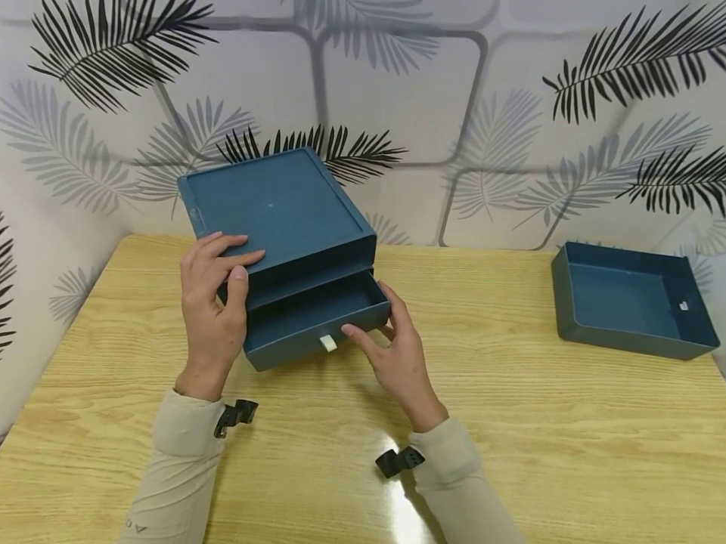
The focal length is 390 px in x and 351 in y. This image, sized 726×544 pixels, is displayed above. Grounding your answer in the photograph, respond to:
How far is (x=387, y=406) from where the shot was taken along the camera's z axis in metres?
0.55

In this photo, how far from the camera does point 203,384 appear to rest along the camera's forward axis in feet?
1.31

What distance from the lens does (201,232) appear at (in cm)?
45.1

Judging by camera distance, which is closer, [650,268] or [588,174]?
[588,174]

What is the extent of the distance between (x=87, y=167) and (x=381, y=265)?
19.24 inches

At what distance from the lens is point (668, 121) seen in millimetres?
489

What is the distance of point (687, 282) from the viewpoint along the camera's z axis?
61.8 cm

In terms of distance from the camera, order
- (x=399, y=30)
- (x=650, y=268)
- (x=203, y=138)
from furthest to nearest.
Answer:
(x=650, y=268) > (x=203, y=138) > (x=399, y=30)

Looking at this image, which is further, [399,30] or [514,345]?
[514,345]

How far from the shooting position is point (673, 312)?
63.1 centimetres

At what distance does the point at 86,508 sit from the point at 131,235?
1.564ft

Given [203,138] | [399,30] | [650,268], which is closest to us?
[399,30]

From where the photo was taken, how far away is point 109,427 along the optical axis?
1.732 feet

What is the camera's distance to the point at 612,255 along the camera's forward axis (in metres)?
0.71

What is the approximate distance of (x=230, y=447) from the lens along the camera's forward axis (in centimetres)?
51.4

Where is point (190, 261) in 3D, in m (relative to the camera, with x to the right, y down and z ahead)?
(-0.180, -0.012, 0.415)

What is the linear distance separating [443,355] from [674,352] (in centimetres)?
35.1

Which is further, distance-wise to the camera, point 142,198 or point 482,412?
point 142,198

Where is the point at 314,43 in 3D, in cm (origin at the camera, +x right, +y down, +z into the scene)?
(-5.4, -28.5, 44.1)

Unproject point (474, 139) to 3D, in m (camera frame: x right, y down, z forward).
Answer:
(0.154, -0.203, 0.539)

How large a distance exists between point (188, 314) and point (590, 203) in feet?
2.01

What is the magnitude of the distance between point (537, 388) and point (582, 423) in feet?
0.24

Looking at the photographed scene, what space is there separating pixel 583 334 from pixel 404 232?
1.126 feet
